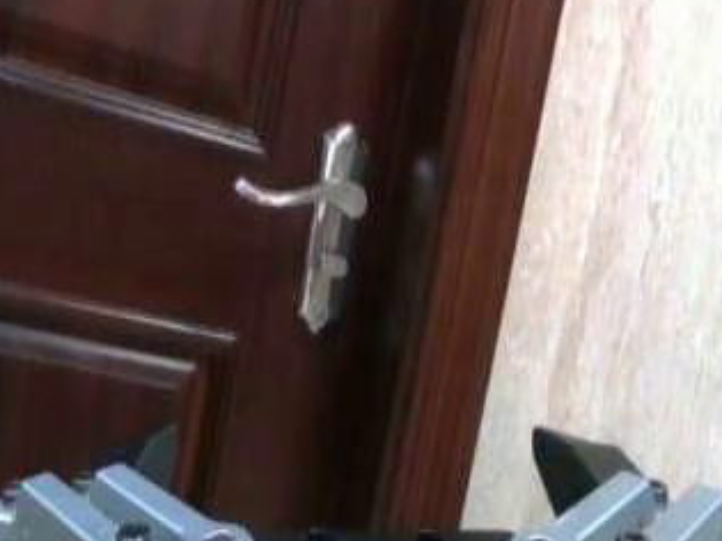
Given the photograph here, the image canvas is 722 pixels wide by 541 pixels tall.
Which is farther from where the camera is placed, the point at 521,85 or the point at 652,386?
the point at 652,386

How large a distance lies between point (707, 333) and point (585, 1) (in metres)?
0.27

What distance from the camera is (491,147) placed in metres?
0.62

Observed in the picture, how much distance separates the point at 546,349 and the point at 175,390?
1.076 ft

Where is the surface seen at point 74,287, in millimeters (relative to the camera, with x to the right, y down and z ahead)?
(-243, 11, 625)

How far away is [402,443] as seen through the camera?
63.5cm

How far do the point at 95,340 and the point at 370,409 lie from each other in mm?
242

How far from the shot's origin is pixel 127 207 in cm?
63.1

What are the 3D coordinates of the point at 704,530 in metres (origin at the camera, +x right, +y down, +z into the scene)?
(0.067, 0.038, 0.156)

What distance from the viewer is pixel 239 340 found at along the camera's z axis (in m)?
0.68

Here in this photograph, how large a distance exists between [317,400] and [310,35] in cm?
25.1

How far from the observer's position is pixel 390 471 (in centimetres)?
64.2

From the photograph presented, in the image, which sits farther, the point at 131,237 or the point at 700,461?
the point at 700,461

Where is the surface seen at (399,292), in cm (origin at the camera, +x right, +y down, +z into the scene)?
(3.2, 1.3, 65.7)

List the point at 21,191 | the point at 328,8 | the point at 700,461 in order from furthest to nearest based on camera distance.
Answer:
the point at 700,461 → the point at 328,8 → the point at 21,191

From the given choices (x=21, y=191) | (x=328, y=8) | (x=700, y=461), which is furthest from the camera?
(x=700, y=461)

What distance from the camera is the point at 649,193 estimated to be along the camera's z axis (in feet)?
2.27

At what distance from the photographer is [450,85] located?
25.14 inches

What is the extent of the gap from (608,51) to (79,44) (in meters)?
0.45

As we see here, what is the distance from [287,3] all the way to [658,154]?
34.9 cm

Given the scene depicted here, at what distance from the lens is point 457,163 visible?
2.034ft

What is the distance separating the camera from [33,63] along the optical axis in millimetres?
594

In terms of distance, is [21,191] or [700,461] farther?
[700,461]
